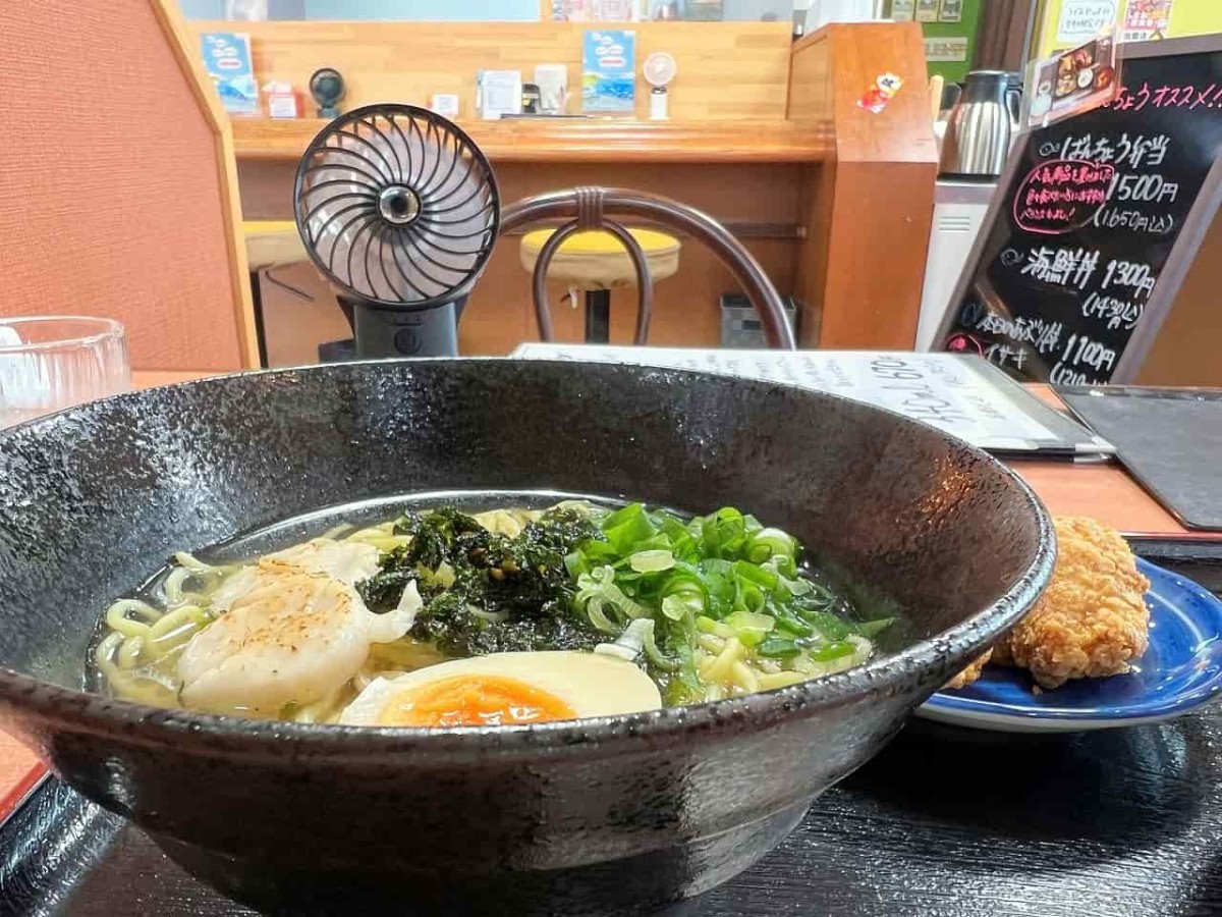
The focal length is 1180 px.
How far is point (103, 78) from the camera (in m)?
0.793
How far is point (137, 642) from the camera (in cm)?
39.3
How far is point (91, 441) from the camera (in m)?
0.395
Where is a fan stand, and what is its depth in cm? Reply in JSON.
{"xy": [396, 226], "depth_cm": 55.2}
